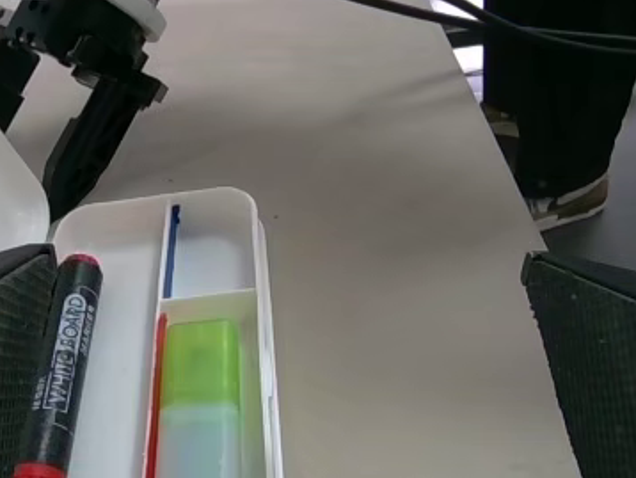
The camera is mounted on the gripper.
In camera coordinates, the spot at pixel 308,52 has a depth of 0.39 metres.
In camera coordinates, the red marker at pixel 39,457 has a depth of 0.20 metres.
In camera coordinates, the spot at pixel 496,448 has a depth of 0.21 metres.
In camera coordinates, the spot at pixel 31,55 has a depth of 0.34 metres.
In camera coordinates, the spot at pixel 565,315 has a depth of 0.10 metres.
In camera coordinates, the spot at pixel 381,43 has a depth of 0.39 metres.
